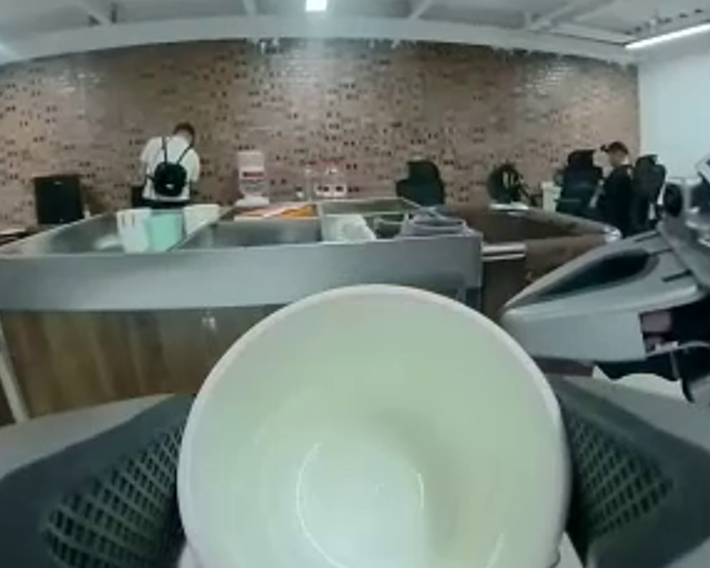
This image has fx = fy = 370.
[request] From the camera, how far is the spot at pixel 574,88? Round it.
[reply] about 385 centimetres
[request] Looking at this photo, what's the depth of the spot at pixel 168,350? Round it.
[reply] about 50 centimetres
[request] Length of the straight line joining the spot at pixel 168,350 and the spot at pixel 604,80? Round it.
[reply] about 557 centimetres
[request] distance camera the spot at pixel 604,80
Round it.
[reply] about 389 centimetres
[request] distance camera the spot at pixel 651,110
Round it.
[reply] about 390 centimetres
